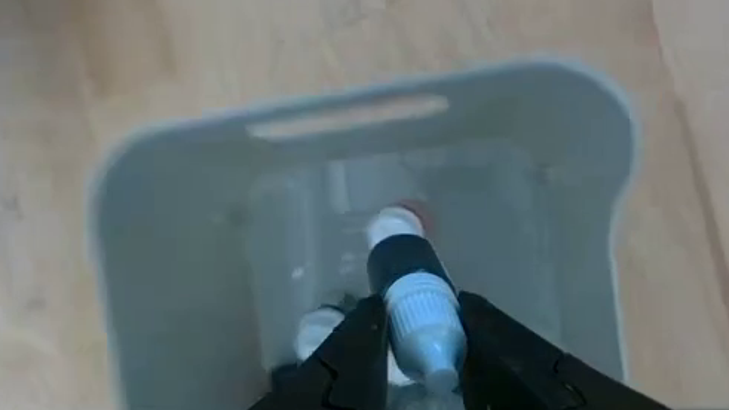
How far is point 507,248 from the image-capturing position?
0.593 ft

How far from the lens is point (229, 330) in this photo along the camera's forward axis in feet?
0.604

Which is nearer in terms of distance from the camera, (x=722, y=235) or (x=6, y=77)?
(x=722, y=235)

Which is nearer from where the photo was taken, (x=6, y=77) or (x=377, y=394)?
(x=377, y=394)

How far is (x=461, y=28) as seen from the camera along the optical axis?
0.186 metres

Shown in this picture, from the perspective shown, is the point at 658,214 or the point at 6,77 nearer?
the point at 658,214

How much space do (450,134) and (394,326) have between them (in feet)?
0.337

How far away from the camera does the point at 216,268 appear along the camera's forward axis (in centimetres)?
18.4

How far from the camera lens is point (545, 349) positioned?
7.5 cm

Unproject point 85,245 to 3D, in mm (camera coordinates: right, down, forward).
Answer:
(-128, 19, 221)

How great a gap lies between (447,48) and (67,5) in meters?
0.171

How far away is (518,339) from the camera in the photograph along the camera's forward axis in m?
0.079

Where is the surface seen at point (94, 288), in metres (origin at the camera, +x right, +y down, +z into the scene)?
(-0.124, 0.039, 0.220)

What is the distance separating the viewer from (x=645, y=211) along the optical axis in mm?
175

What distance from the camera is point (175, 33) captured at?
0.686ft

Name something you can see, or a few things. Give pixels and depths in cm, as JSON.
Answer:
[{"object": "green bottle", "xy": [416, 323], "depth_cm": 9.0}]

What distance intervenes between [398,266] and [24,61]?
0.216m

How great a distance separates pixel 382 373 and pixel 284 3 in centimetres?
16.9
